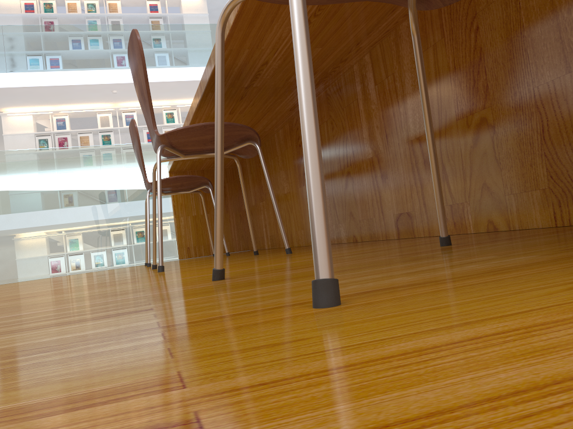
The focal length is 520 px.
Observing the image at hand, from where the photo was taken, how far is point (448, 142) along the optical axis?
1.21 meters

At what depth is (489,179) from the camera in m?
1.09

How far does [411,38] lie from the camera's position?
1.31 metres

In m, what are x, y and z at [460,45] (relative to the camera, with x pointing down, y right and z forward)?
(-0.37, 0.38, 1.13)

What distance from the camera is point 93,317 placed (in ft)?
1.41

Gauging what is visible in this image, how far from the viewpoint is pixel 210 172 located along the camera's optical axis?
3.34 m

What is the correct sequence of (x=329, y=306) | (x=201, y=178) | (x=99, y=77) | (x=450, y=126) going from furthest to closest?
(x=99, y=77)
(x=201, y=178)
(x=450, y=126)
(x=329, y=306)

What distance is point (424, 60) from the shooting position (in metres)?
1.27

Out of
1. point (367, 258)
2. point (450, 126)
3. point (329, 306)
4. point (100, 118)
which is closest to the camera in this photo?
point (329, 306)

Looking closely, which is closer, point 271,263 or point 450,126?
point 271,263

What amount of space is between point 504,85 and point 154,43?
317 inches

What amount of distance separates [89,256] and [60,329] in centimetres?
292

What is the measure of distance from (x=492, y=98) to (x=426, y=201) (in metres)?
0.35

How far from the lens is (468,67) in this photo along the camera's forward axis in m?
1.12

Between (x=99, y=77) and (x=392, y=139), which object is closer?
(x=392, y=139)

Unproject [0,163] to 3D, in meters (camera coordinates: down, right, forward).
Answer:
(-0.29, -1.65, 2.98)

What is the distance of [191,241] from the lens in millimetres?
3267

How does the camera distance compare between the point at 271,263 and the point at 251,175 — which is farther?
the point at 251,175

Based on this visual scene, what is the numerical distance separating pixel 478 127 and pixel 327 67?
65 cm

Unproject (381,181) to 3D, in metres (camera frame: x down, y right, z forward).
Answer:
(-0.10, 0.28, 1.54)

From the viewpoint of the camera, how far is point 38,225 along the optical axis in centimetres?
302

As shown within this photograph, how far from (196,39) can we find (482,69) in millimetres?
8019

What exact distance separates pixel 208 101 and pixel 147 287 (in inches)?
46.5
